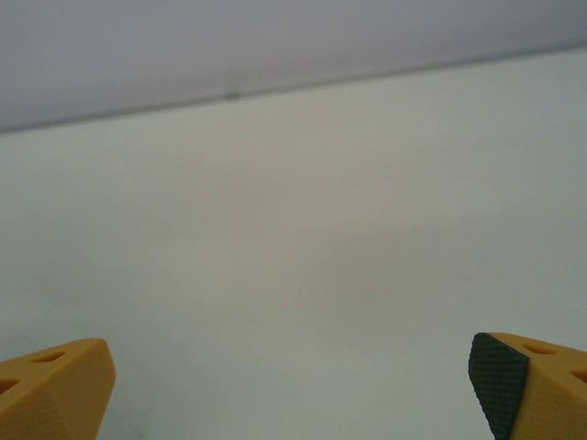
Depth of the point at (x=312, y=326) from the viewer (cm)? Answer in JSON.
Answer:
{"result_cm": 32.0}
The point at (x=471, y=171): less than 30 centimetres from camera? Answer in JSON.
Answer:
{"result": false}
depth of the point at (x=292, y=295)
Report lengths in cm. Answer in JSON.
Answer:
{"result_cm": 34.0}
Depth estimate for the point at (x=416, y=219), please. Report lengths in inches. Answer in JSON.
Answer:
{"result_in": 14.6}
